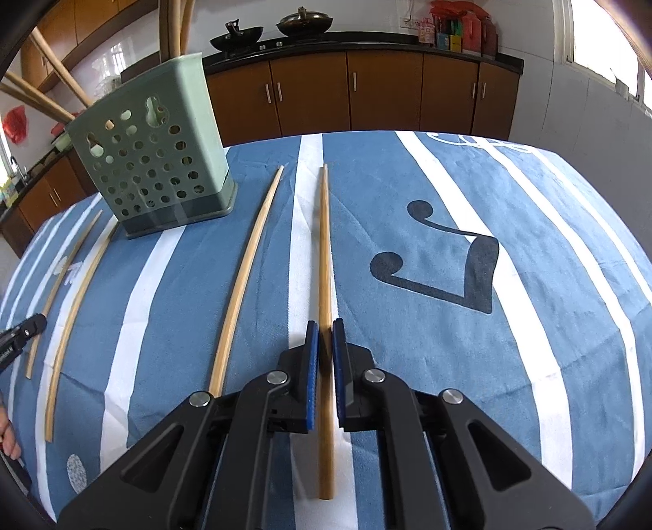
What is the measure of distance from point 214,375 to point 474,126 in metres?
1.781

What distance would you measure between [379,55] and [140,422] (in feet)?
4.825

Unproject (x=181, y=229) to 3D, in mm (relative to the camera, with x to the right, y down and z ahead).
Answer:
(-134, -33, 206)

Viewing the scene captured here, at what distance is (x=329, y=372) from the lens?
11.6 centimetres

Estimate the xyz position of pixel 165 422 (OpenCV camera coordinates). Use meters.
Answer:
(-0.047, 0.047, 0.052)

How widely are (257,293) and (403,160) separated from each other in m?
0.212

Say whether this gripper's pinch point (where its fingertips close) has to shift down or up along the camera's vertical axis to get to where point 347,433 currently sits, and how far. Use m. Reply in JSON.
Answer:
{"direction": "down", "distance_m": 0.041}

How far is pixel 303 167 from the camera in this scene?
0.831 ft

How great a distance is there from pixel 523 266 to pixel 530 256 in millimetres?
18

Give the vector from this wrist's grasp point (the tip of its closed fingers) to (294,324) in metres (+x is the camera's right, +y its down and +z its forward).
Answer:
(-0.019, -0.003, 0.009)

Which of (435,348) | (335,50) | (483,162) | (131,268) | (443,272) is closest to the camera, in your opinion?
(435,348)

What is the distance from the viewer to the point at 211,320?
0.142 meters

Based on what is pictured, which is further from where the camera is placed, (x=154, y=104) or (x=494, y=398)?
(x=154, y=104)

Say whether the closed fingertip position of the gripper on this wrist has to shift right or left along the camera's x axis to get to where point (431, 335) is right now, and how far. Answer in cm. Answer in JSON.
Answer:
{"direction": "right", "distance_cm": 5.7}

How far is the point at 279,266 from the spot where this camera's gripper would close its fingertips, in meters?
0.060

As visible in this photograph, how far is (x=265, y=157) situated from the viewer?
0.278 metres

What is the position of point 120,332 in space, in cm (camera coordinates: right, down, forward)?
(-15.4, 5.1, 13.6)

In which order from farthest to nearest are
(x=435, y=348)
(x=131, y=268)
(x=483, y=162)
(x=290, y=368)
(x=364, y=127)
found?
(x=364, y=127) > (x=483, y=162) > (x=131, y=268) > (x=435, y=348) > (x=290, y=368)

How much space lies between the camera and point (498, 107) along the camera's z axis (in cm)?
110.1

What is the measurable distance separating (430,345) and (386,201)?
12.8cm

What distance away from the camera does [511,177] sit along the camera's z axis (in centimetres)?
23.5

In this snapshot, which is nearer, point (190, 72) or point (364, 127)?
point (190, 72)

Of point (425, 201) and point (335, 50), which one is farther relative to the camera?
point (335, 50)

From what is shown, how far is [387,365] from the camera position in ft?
0.385

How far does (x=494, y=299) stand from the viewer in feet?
0.440

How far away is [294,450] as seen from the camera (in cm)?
9.3

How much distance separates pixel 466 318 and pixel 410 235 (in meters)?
0.075
